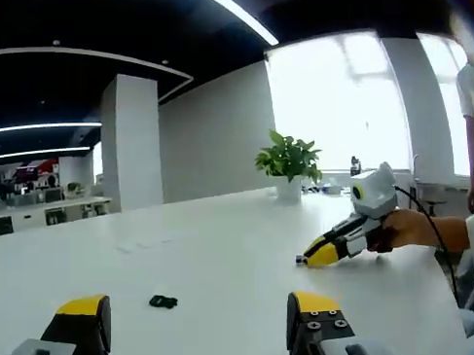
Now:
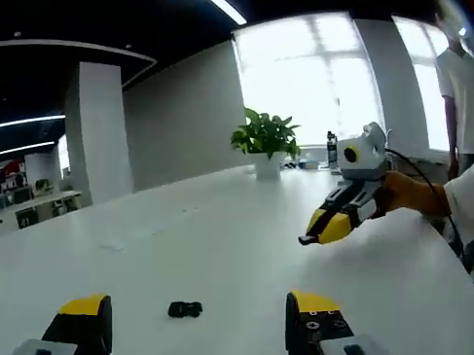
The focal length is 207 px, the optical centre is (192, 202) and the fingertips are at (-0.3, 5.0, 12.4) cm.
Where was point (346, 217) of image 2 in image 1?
[333, 248]
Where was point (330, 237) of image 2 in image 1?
[317, 263]
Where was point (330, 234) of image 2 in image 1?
[317, 260]
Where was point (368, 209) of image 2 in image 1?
[359, 244]
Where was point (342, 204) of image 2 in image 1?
[338, 235]
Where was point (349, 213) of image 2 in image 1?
[337, 245]
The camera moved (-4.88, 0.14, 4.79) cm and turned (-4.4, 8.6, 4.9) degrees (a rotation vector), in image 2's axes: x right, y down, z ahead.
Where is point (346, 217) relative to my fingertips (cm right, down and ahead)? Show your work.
Same point in image 1: (333, 248)
Lens distortion: too large to triangulate
Depth by eye ≈ 19.7 cm
Right of the camera ≈ 18.5 cm
Down from the camera ≈ 1.8 cm
Offset = (right, down, depth) - fingertips = (18.5, 1.8, 19.7) - (-0.3, 5.0, 12.4) = (18.8, -3.2, 7.3) cm
Between the fingers? no
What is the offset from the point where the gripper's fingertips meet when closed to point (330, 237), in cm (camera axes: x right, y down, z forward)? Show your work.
Same point in image 1: (317, 263)
Lens distortion: too large to triangulate
Depth by eye ≈ 20.6 cm
Right of the camera ≈ 16.6 cm
Down from the camera ≈ 4.3 cm
Offset = (right, down, depth) - fingertips = (16.6, 4.3, 20.6) - (-0.3, 5.0, 12.4) = (16.9, -0.7, 8.2) cm
Between the fingers? no
